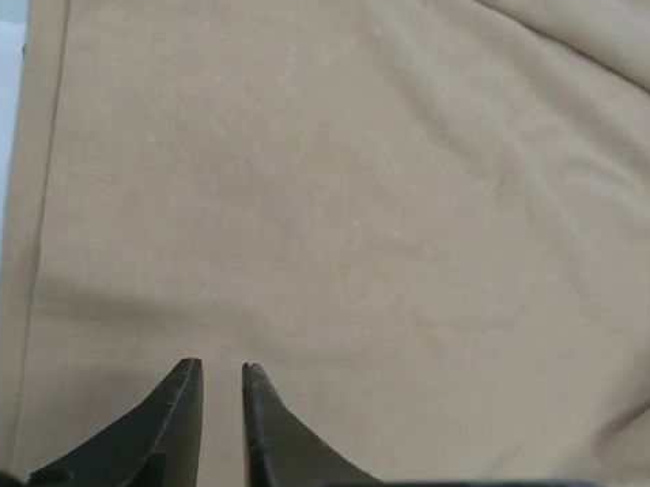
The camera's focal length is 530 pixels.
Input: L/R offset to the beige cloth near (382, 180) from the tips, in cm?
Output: Right by 6.8 centimetres.
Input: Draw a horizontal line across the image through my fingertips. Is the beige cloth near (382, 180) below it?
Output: No.
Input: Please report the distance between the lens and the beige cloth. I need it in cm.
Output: ~23.8 centimetres.
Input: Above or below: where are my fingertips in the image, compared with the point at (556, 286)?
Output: Below.
